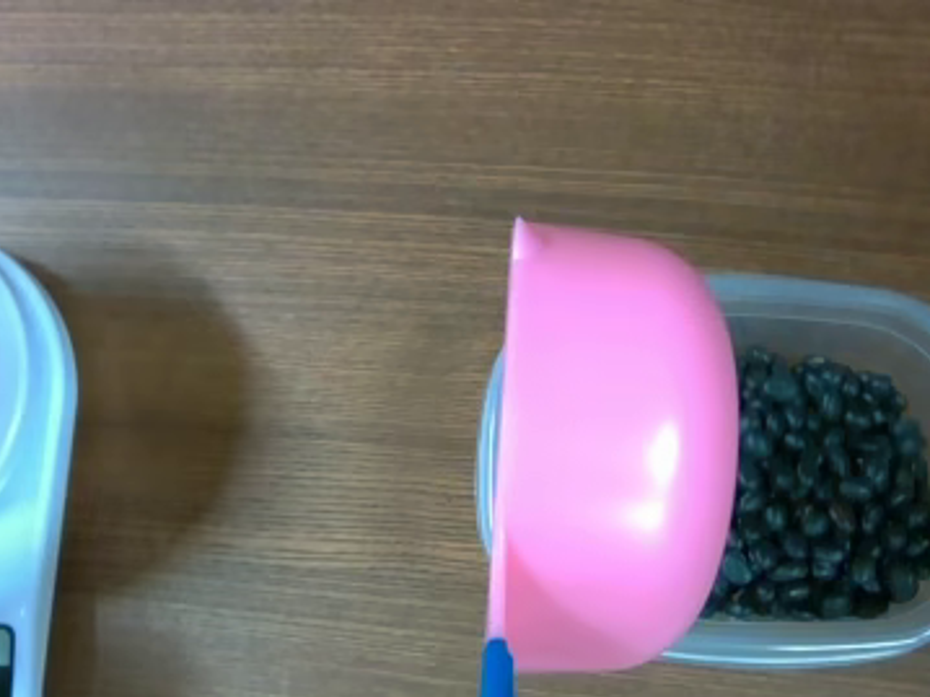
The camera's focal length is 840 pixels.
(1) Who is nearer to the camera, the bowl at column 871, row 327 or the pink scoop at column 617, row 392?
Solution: The pink scoop.
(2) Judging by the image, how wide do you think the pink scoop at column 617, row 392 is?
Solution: About 31 millimetres.
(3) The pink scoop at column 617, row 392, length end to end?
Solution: About 59 millimetres.
